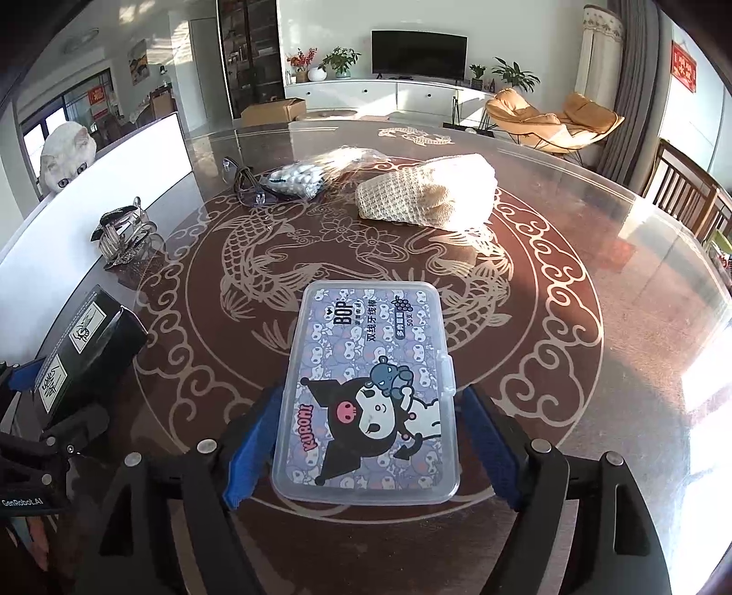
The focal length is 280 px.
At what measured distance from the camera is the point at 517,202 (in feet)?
0.766

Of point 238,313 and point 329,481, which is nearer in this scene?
point 329,481

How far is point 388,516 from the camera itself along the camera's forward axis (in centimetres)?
9.0

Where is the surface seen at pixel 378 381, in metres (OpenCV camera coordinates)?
(0.002, 0.023, 0.092)

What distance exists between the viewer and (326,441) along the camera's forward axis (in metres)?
0.080

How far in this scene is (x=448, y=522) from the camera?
0.286 ft

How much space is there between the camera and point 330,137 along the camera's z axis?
0.351 metres

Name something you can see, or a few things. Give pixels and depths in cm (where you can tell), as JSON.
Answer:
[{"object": "white cat", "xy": [63, 160]}, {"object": "clear plastic floss-pick box", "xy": [366, 393]}, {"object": "black box", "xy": [87, 347]}, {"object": "white board", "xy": [92, 206]}, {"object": "cream knitted pouch", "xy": [430, 195], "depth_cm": 17.3}]

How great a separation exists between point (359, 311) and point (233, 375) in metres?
0.075

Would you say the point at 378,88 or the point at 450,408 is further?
the point at 378,88

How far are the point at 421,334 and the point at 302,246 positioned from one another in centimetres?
12.1

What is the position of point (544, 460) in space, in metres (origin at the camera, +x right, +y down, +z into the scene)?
(0.049, 0.041, 0.061)

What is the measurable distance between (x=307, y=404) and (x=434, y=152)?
336 mm

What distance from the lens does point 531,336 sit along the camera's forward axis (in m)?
0.141

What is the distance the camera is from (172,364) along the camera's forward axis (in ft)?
0.428

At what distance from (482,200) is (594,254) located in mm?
129

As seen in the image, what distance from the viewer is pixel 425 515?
0.294 feet

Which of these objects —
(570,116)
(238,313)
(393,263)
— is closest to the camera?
(238,313)
